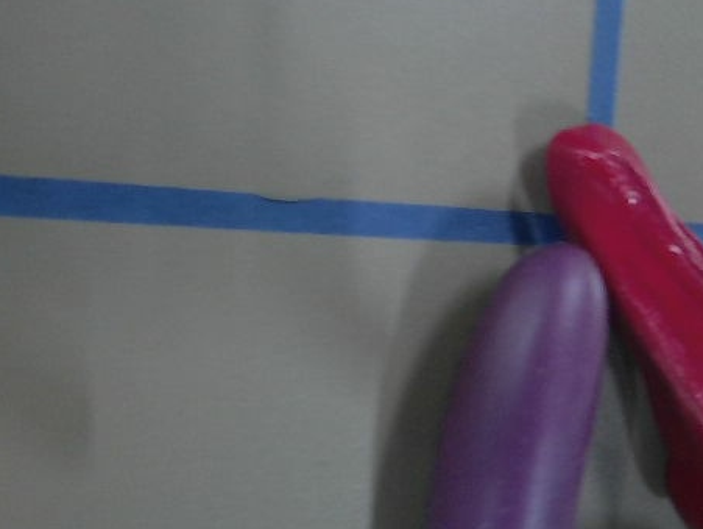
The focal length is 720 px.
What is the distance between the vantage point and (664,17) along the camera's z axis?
0.218m

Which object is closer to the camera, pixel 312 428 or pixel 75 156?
pixel 75 156

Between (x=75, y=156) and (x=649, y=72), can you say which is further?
(x=649, y=72)

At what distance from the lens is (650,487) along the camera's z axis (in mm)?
237

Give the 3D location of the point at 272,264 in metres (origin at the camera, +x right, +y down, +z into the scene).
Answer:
(-0.021, 0.000, 0.197)

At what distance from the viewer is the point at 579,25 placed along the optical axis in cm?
21.1

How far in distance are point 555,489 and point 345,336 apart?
2.73 inches

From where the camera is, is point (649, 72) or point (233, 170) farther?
point (649, 72)

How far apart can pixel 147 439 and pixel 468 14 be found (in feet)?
0.478

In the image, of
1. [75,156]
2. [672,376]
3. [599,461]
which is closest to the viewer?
[75,156]

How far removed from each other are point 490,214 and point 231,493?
107 millimetres

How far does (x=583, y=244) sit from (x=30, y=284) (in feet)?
0.483

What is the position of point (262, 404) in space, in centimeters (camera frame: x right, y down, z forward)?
(-2.4, 3.8, 20.1)

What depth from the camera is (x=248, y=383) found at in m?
0.200

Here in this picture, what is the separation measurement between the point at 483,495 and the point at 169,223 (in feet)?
0.357

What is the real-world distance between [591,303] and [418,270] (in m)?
0.049

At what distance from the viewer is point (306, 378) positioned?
0.668 ft

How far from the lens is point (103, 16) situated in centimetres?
17.9

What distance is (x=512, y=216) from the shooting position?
21.3cm

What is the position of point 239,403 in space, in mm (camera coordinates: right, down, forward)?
(-30, 38, 200)

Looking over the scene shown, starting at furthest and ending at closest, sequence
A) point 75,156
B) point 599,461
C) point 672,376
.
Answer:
point 599,461 → point 672,376 → point 75,156

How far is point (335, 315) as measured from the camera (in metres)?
0.203

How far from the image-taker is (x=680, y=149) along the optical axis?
22.5 cm
